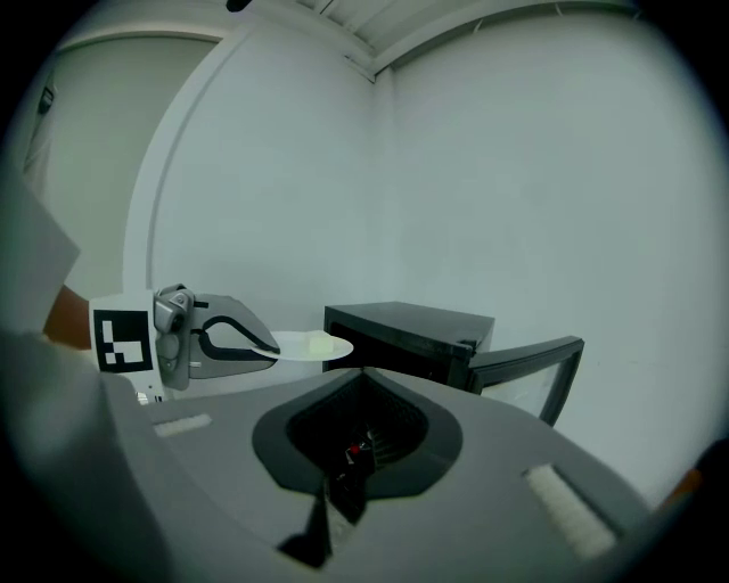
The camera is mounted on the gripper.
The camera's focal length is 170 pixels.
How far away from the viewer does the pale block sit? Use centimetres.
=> 23.2 centimeters
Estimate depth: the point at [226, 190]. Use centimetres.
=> 46.2 centimeters
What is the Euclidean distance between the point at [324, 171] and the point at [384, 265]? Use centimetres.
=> 53.7 centimeters
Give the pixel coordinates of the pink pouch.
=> I don't see any pink pouch in this image.
